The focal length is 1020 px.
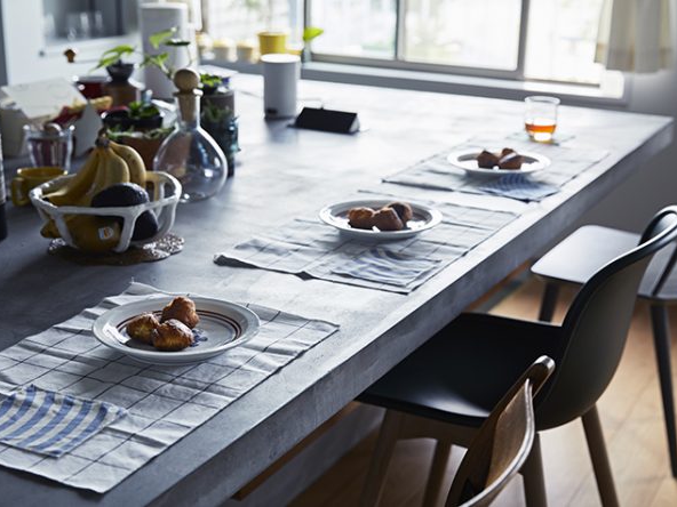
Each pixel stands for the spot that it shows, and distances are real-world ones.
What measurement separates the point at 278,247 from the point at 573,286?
113 centimetres

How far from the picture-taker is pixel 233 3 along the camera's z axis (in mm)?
4842

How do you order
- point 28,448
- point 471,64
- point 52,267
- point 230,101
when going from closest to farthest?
point 28,448 → point 52,267 → point 230,101 → point 471,64

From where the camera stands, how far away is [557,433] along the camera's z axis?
2.81 metres

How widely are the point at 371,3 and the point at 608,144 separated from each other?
90.5 inches

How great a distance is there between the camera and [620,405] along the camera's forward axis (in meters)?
2.98

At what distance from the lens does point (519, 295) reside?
12.8 ft

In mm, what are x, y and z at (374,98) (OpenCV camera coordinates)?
(110, -472, 3110)

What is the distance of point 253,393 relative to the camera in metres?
1.14

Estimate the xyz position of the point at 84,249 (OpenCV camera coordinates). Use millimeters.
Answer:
(-399, -6, 1604)

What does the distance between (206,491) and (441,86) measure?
11.3 feet

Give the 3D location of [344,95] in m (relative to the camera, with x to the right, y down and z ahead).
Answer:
(0.02, -0.49, 3.14)

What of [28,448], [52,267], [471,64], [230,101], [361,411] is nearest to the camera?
[28,448]

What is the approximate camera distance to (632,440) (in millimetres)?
2791

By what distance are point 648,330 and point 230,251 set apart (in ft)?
7.56

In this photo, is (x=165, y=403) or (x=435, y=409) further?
(x=435, y=409)

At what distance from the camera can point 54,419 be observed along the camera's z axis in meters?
1.07

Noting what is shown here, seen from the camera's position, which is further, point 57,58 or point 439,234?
point 57,58

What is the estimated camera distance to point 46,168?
6.30 ft

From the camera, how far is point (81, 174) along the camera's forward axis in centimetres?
167

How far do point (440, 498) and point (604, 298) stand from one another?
1.02 meters

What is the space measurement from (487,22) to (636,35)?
31.5 inches

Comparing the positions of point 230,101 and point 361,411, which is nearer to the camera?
point 230,101
